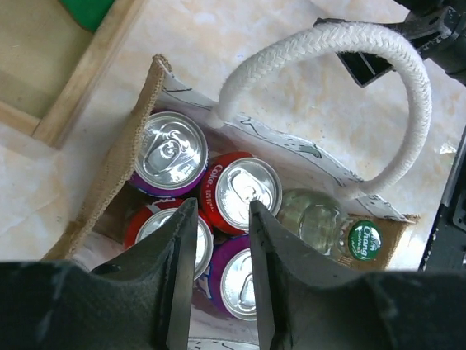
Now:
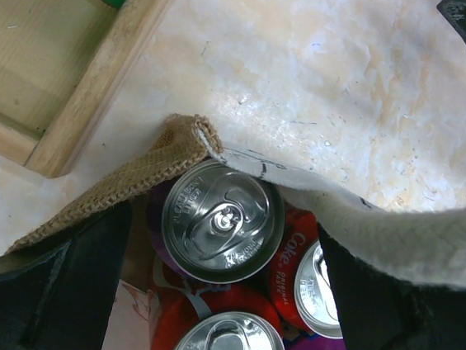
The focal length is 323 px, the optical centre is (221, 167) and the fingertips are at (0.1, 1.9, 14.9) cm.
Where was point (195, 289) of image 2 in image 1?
[151, 202]
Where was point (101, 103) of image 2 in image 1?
[83, 96]
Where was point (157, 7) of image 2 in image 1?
[121, 31]
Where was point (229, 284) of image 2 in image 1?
[174, 196]
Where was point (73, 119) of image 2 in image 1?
[65, 104]
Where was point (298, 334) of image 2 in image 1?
[225, 239]
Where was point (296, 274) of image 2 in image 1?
[217, 189]
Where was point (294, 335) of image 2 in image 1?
[222, 240]
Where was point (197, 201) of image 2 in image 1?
[151, 139]
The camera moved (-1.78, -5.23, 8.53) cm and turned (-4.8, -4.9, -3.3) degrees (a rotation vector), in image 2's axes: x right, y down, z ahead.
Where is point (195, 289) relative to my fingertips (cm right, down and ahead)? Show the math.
In image 1: (151, 202)
Lens distortion: small
With the camera's turn undone = (151, 202) rotated by (4.8, 4.9, 3.3) degrees = (179, 171)
Parallax in y = 171 - 289 = -118 px
Pixels from centre = 171 - 167 = 4 px
Depth = (focal length * move down - pixels from centre * move ahead) / parallax = (323 * (-5.23) - 4 * 8.53) / (-118) = (-1689.29 - 34.12) / (-118) = -1723.41 / (-118) = 14.6 cm
Right of the camera = (x - centre x) * depth / focal length = (195 - 221) * 14.6 / 323 = -1.2 cm
Down from the camera = (y - centre y) * depth / focal length = (289 - 167) * 14.6 / 323 = 5.5 cm
Offset = (right, down, depth) - fingertips = (-1.2, 5.5, 14.6) - (0.1, 1.9, 14.9) = (-1.3, 3.6, -0.3) cm
Between the fingers? no
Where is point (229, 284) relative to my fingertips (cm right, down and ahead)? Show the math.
In image 1: (174, 196)
Lens distortion: small
With the camera's turn undone = (174, 196) rotated by (4.8, 4.9, 3.3) degrees = (201, 167)
Parallax in y = 167 - 284 = -117 px
Pixels from centre = 167 - 167 = 0 px
Depth = (focal length * move down - pixels from centre * move ahead) / parallax = (323 * (-5.23) - 0 * 8.53) / (-117) = (-1689.29 - 0) / (-117) = -1689.29 / (-117) = 14.4 cm
Right of the camera = (x - centre x) * depth / focal length = (229 - 221) * 14.4 / 323 = 0.4 cm
Down from the camera = (y - centre y) * depth / focal length = (284 - 167) * 14.4 / 323 = 5.2 cm
Offset = (right, down, depth) - fingertips = (0.4, 5.2, 14.4) - (0.1, 1.9, 14.9) = (0.3, 3.3, -0.5) cm
Between the fingers? maybe
